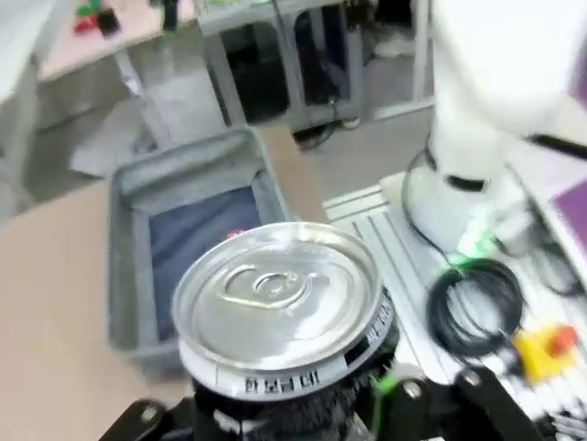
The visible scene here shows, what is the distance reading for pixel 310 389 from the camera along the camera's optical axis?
8.4 cm

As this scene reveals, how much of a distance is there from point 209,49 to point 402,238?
1.16 metres

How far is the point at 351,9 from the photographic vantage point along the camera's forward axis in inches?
55.15

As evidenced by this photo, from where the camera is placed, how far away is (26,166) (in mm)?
2100

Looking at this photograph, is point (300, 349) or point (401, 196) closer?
point (300, 349)

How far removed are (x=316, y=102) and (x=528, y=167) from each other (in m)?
1.36

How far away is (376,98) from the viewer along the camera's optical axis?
2.06 m

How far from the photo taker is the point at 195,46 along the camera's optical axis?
1.72 metres

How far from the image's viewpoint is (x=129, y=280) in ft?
1.57

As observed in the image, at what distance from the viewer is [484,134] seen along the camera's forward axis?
0.45 metres

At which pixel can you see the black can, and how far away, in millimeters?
(282, 316), 97 millimeters

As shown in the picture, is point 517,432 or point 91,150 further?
point 91,150

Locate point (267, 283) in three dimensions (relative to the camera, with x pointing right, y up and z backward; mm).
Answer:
(-7, -17, -105)

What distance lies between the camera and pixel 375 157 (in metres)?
1.80

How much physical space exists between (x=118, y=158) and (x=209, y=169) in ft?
5.13

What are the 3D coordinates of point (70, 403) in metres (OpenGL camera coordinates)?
(-0.280, -0.229, -0.415)

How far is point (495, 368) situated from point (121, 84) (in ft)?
8.76

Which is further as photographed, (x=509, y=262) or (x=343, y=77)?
(x=343, y=77)
